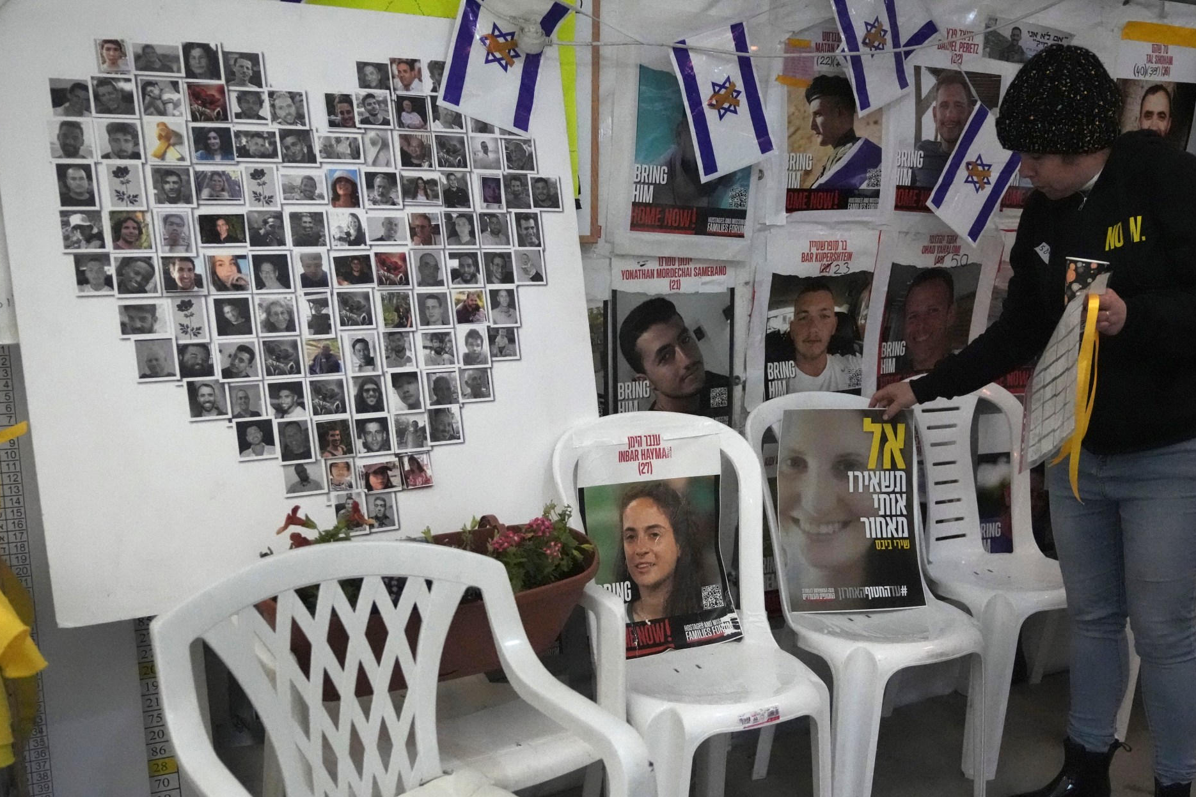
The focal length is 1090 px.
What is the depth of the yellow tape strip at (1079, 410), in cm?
196.1
